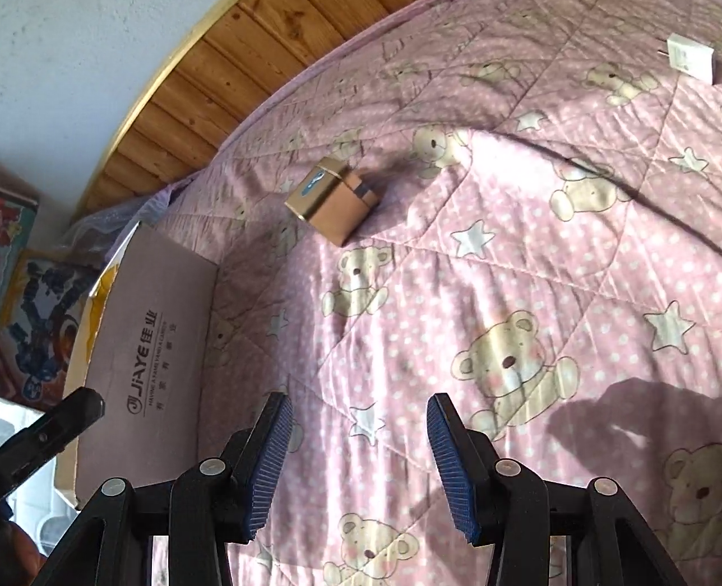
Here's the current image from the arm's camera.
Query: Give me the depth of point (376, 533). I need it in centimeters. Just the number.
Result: 16.0
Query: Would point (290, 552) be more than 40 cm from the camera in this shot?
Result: no
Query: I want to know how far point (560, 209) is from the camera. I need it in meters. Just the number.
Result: 0.176
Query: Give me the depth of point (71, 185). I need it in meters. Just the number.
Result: 0.689
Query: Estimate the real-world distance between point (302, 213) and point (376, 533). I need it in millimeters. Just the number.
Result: 222
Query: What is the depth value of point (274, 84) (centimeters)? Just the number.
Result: 56.4
